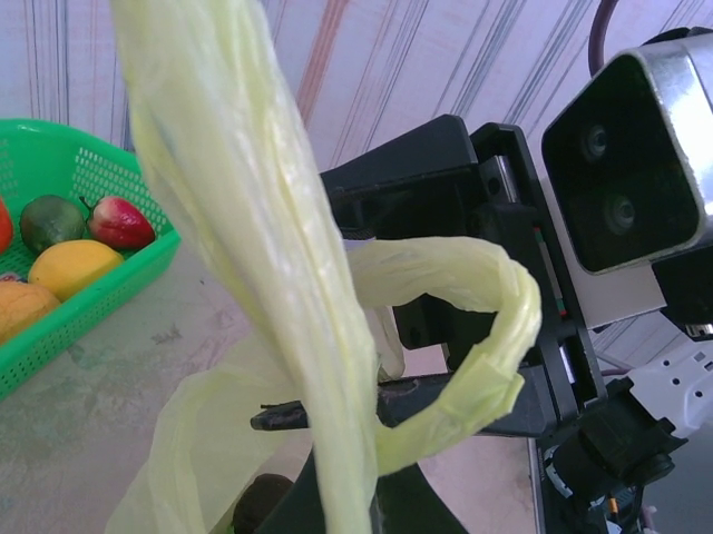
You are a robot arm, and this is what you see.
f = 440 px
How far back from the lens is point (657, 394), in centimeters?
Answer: 39.8 cm
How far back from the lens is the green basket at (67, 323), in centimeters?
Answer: 33.0 cm
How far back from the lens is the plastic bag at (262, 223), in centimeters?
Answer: 7.0 cm
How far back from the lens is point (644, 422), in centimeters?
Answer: 40.8 cm
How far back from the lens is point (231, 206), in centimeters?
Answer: 7.0 cm
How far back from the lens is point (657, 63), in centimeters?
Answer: 8.2 cm
